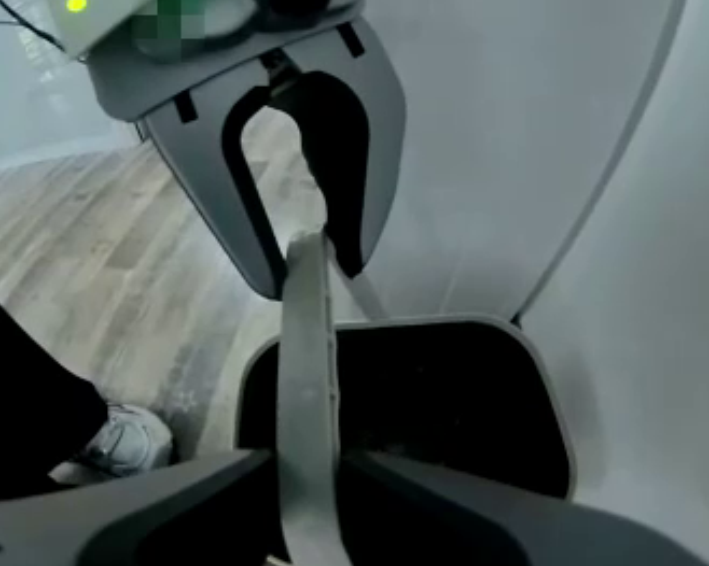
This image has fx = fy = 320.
How far away does the point at (145, 145) sit from the point where this was shot?
~41.9 inches.

Is the point at (175, 390) nearer to the point the photo was taken from than the point at (619, 295)?
No.

depth from camera for the point at (121, 231)
~28.9 inches.

distance from camera to the point at (427, 278)?
~16.6 inches.

Judging from the image, how far is the point at (619, 295) from the point at (121, 231)?
~38.9 inches.

Taking depth into account, what's the distance between the point at (309, 354) and the point at (175, 390)?
~18.4 inches.

